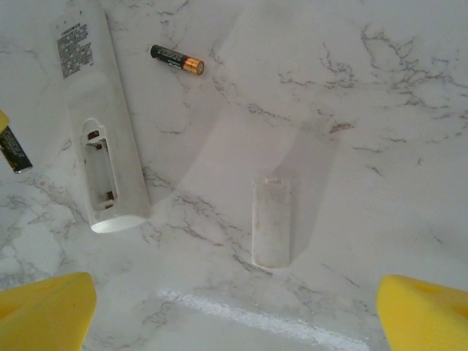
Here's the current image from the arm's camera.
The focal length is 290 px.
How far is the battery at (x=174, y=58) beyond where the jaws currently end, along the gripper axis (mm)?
~154 millimetres

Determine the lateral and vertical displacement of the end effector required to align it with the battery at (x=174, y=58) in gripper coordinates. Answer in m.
Left 0.045 metres / up 0.064 metres

